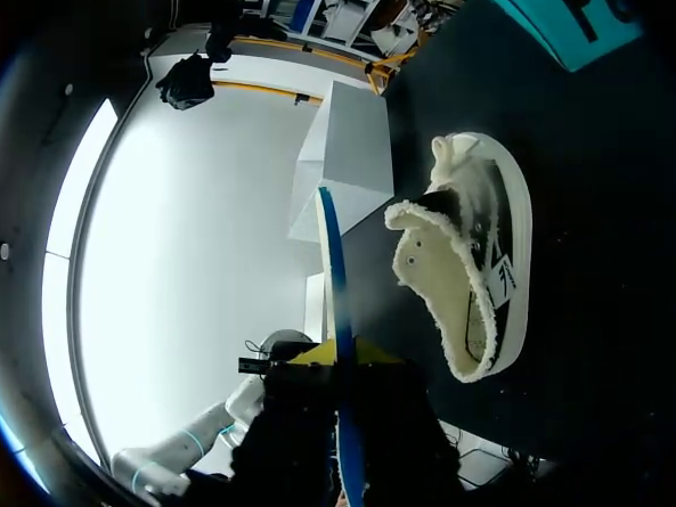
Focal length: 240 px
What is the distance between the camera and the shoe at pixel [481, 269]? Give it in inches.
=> approximately 6 inches
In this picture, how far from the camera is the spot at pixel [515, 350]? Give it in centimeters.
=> approximately 16 centimeters
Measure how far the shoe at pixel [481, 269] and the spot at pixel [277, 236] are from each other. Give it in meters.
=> approximately 1.50 meters
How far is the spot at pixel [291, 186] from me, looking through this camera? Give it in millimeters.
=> approximately 1608 millimeters
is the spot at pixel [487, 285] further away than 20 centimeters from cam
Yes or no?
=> no
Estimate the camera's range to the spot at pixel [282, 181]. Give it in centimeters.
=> approximately 159 centimeters
